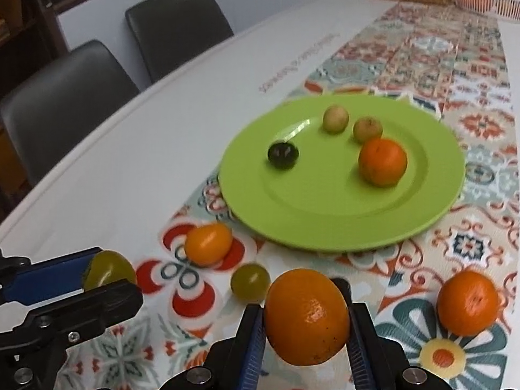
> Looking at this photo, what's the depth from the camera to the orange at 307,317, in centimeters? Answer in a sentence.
The z-distance from the camera to the orange at 307,317 is 10 cm.
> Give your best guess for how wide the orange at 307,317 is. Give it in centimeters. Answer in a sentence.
The estimated width of the orange at 307,317 is 3 cm.
